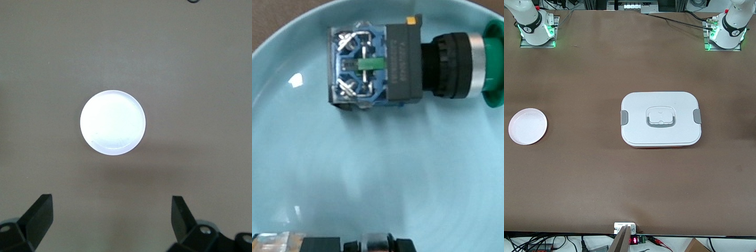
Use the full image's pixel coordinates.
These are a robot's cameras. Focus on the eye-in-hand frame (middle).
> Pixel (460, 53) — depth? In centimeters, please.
roughly 14.8 cm
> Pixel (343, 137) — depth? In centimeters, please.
roughly 17.3 cm
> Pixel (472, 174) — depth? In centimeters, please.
roughly 18.0 cm
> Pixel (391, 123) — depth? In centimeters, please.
roughly 17.5 cm
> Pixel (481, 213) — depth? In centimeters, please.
roughly 18.1 cm
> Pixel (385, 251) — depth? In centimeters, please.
roughly 13.9 cm
